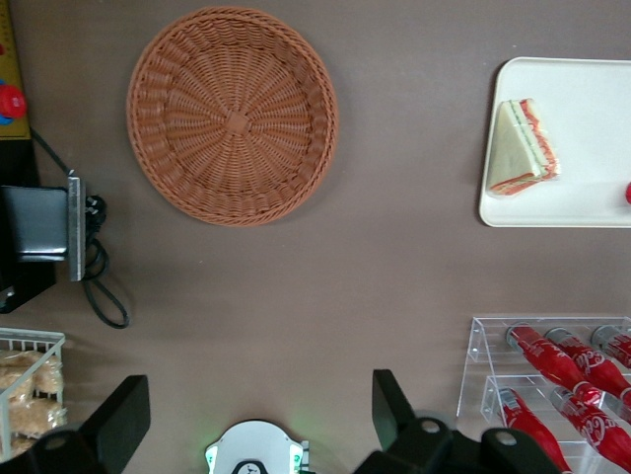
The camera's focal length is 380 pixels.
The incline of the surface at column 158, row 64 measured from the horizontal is 57 deg.
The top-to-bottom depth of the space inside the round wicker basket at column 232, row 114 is 1.8 in.
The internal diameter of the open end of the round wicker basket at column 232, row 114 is 10.9 in.
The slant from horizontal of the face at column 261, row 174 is 5 deg.
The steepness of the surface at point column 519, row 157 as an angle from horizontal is 84 deg.
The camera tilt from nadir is 15 deg.
